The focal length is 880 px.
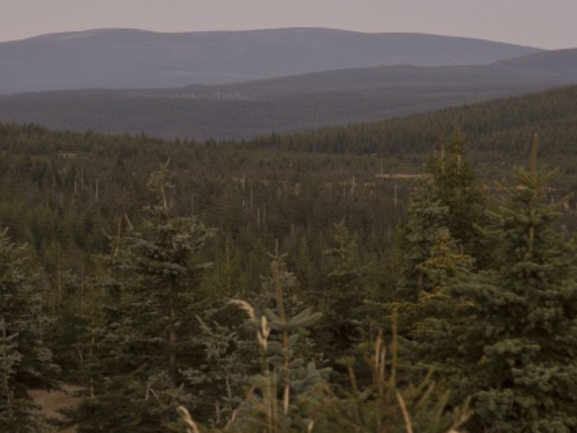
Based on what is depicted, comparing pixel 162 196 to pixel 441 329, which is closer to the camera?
pixel 441 329

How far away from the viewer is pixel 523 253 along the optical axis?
11.2 m

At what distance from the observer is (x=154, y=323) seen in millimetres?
18497

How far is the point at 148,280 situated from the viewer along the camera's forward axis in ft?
61.0

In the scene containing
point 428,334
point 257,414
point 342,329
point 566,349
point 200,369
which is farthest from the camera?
point 342,329

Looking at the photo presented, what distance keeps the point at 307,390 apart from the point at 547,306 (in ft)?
18.1

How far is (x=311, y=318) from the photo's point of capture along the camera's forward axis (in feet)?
17.0

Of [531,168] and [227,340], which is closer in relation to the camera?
[531,168]

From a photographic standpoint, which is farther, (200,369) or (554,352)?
(200,369)

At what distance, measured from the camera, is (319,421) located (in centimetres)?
526

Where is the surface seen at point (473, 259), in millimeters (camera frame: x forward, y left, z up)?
(15882, -3323, -771)

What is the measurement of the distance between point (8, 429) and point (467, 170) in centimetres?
1094

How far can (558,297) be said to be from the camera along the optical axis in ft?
36.1

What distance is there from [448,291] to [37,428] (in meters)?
10.9

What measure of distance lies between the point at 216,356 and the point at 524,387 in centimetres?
849

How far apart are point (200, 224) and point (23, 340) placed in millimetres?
8698

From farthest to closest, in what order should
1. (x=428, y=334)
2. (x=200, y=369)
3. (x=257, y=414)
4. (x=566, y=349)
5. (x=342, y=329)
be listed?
(x=342, y=329) > (x=200, y=369) > (x=428, y=334) > (x=566, y=349) > (x=257, y=414)

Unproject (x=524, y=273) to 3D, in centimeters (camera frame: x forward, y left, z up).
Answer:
(1115, -299, -71)

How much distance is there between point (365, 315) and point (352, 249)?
2044mm

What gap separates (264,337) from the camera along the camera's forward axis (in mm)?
4493

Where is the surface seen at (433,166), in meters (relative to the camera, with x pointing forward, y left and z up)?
(19.95, -3.31, 1.15)

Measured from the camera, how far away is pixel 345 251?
74.0ft

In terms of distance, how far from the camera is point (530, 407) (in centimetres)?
1079
